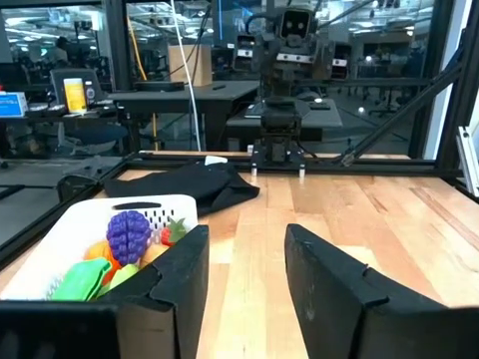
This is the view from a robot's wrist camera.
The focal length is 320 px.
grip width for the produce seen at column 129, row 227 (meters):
0.05
